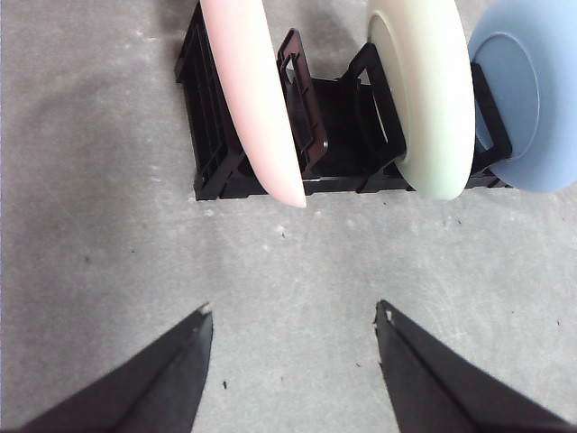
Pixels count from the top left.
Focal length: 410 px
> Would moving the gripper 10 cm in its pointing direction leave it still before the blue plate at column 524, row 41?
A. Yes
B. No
A
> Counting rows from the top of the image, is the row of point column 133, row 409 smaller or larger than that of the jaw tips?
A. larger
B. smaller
A
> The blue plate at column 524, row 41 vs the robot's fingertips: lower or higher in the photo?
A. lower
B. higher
B
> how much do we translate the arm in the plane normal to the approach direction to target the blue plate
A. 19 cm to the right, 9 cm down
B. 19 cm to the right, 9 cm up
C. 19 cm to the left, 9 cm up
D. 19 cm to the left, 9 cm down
B
